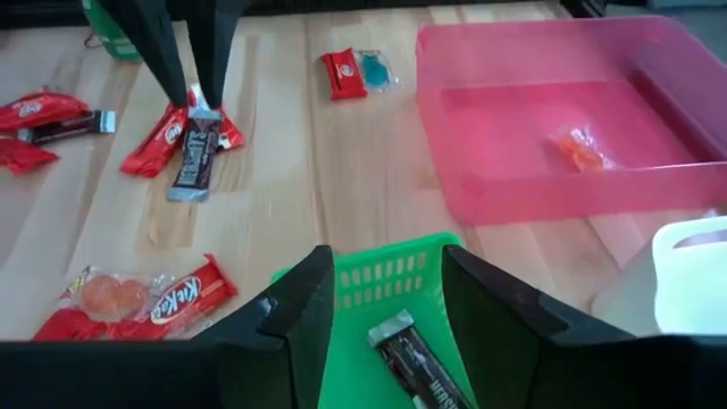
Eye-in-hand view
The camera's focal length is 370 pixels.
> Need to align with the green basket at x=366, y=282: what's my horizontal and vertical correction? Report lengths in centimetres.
Left: 0.8 centimeters and down: 7.1 centimeters.
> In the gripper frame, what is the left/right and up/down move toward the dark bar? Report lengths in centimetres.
Right: 2.0 centimeters and down: 11.1 centimeters.
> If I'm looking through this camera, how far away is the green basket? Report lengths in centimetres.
Approximately 23.0 centimeters.
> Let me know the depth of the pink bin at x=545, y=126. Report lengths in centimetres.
Approximately 36.0 centimeters.
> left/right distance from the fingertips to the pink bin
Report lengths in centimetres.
Right: 16.9 centimeters.
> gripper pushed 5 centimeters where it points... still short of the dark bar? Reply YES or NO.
YES.
